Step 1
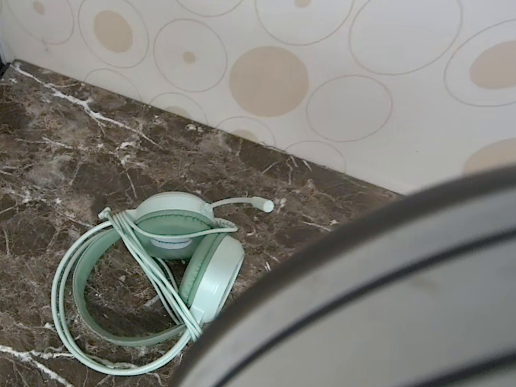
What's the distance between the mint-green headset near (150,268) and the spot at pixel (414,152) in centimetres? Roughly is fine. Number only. 40
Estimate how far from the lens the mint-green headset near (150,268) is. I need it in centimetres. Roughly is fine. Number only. 41
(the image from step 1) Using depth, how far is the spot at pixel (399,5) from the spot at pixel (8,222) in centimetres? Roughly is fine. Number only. 50
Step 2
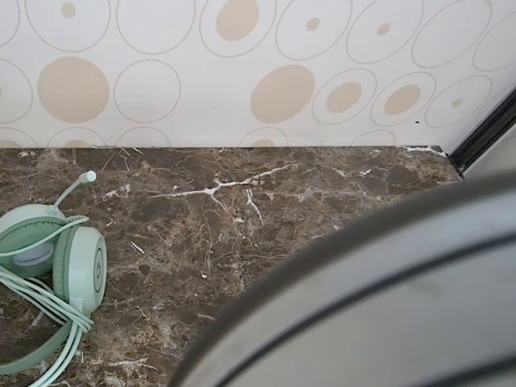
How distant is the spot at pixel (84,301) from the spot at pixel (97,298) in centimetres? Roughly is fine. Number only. 3
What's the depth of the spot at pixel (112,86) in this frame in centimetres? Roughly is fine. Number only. 56
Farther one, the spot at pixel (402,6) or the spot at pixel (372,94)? spot at pixel (372,94)
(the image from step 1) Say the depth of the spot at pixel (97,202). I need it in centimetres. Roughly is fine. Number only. 50
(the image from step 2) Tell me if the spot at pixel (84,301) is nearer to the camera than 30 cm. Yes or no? no
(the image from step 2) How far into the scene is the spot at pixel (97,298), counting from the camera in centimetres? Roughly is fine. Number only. 42
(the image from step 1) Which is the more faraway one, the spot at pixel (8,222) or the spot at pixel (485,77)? spot at pixel (485,77)
